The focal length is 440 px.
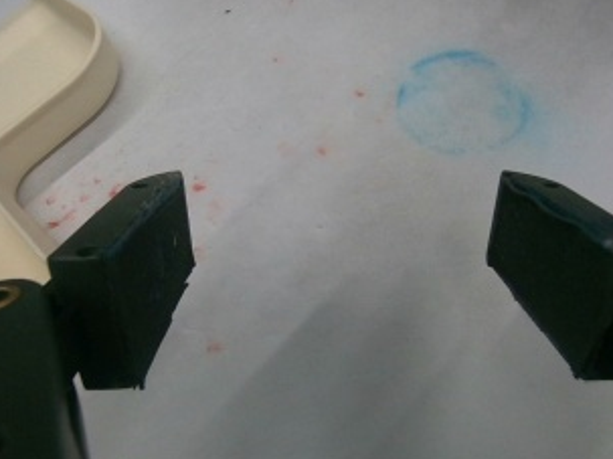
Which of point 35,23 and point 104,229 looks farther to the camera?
point 35,23

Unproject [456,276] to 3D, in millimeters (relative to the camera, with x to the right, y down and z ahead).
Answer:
(44, 14, 127)

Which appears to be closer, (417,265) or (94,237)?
(94,237)

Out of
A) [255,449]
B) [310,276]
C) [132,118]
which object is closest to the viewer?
[255,449]

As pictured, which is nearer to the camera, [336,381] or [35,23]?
[336,381]

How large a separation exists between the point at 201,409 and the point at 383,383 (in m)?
0.051

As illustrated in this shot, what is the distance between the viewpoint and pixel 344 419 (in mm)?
115

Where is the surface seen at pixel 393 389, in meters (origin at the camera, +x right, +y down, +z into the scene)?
(0.023, 0.043, 0.116)

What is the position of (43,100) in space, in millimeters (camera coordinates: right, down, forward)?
(-97, -48, 164)

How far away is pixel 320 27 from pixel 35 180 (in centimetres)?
13.2

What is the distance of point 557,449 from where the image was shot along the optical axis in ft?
0.339

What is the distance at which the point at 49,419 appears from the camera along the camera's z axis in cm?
5.2

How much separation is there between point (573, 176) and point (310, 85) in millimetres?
99

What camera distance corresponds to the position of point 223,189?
157mm

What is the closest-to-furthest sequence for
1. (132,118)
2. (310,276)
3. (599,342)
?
(599,342) < (310,276) < (132,118)

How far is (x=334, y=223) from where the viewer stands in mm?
142

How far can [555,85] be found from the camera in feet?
0.499

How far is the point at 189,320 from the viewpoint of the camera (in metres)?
0.136

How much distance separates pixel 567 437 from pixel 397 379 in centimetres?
4.2

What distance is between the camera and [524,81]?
6.12 inches

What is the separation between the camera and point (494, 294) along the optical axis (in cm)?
12.3

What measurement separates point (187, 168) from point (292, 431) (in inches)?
3.89

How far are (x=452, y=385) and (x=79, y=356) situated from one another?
0.088 metres
